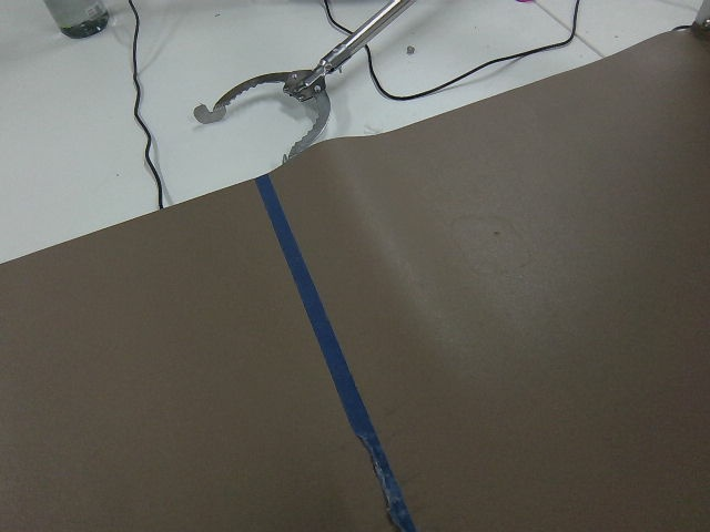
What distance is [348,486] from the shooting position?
0.243m

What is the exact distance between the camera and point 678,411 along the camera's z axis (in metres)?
0.246

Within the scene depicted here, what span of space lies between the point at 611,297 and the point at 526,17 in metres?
0.487

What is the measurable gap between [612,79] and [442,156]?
15.2 cm

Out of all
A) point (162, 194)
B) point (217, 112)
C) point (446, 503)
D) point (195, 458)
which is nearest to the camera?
point (446, 503)

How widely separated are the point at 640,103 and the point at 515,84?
21.3cm

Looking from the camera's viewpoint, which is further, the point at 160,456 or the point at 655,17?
the point at 655,17

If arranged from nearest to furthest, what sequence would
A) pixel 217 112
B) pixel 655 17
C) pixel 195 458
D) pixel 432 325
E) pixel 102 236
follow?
pixel 195 458
pixel 432 325
pixel 102 236
pixel 217 112
pixel 655 17

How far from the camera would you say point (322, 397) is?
269 millimetres

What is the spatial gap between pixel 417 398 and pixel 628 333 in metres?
0.117

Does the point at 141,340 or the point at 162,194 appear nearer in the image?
the point at 141,340

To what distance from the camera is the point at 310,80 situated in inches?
21.91

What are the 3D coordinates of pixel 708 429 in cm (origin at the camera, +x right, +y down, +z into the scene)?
(16.5, 7.5, 24.0)

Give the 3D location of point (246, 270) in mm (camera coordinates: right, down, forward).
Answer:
(-68, 1, 321)

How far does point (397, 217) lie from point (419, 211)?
15 mm

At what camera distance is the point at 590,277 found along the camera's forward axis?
294 millimetres

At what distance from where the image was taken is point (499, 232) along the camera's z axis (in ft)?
1.047

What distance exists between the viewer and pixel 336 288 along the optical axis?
0.306m

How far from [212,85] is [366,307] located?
0.435 m

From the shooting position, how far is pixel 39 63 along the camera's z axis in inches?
26.67

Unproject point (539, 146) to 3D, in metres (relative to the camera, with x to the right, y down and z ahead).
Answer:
(0.128, -0.085, 0.358)

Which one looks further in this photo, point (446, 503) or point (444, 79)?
point (444, 79)

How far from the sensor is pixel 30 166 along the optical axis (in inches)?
21.94
